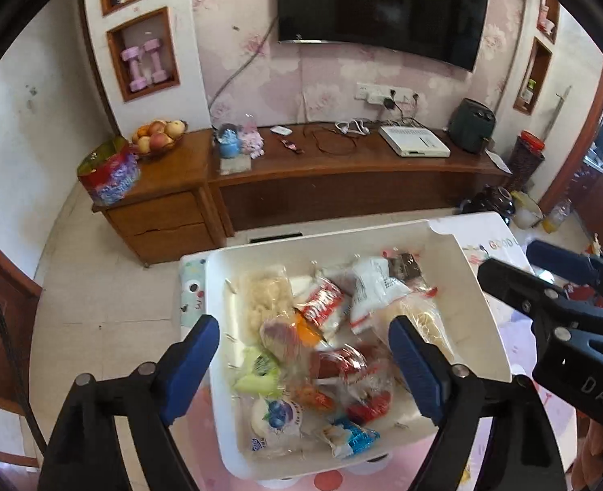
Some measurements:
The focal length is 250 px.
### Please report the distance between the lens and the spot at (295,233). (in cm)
Around 121.7 cm

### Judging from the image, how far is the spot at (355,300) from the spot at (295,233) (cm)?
Around 96.4 cm

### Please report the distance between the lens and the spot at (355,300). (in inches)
Around 10.4 in

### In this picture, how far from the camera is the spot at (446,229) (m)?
Around 0.401 m

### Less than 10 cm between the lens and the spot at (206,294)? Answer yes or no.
No

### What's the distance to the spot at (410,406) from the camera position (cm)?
Around 23.5 cm

